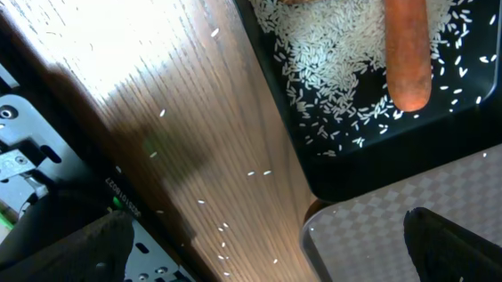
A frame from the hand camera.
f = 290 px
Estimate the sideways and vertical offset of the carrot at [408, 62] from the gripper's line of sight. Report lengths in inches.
3.6 right, 1.0 up
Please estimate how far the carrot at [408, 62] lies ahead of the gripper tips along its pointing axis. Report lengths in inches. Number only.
4.5
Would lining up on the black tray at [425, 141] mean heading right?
yes
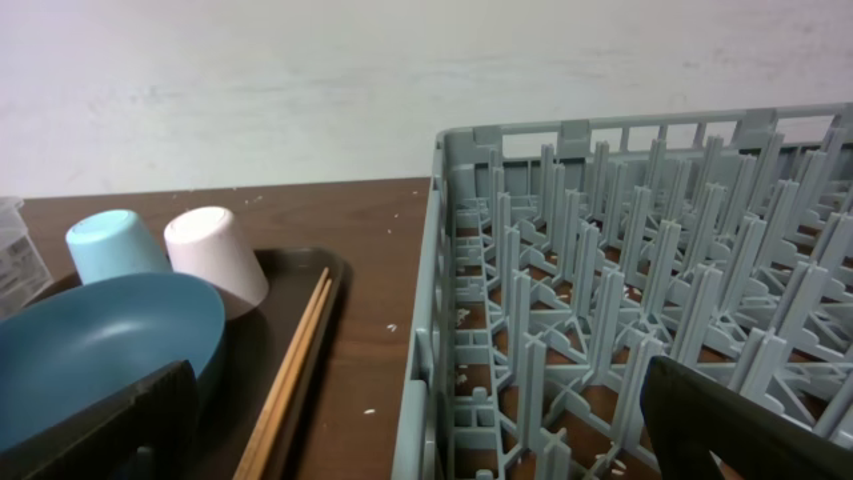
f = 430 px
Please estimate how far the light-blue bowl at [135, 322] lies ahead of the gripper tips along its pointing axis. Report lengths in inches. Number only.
8.9
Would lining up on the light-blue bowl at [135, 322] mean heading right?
no
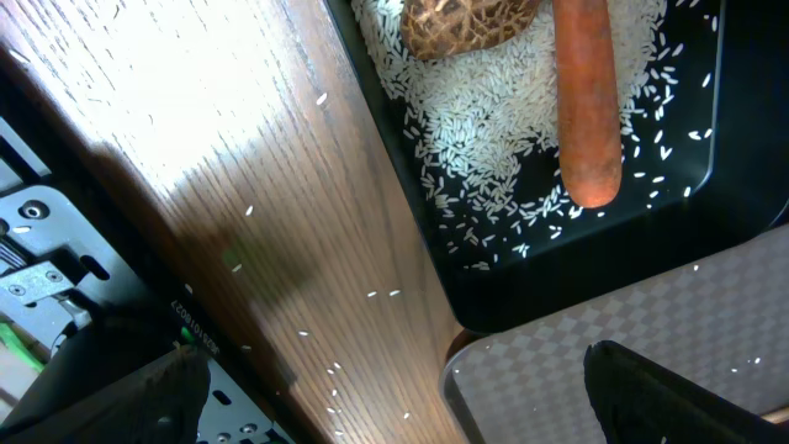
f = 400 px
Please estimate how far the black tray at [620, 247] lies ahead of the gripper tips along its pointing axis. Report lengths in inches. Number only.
5.6
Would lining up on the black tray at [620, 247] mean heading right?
yes
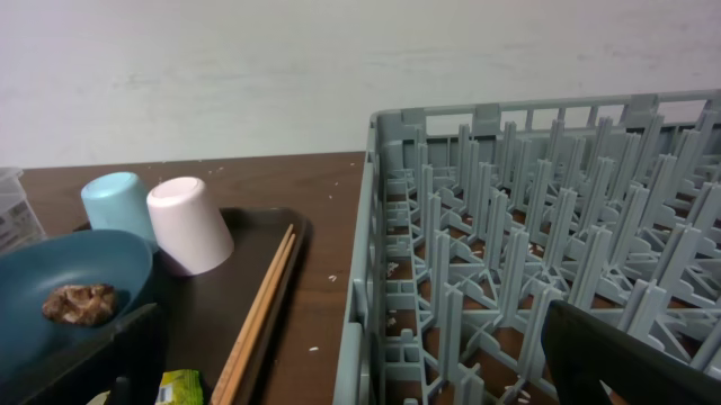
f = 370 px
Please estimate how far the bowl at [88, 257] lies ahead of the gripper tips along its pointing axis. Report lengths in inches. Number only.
9.4
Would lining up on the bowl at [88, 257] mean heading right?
no
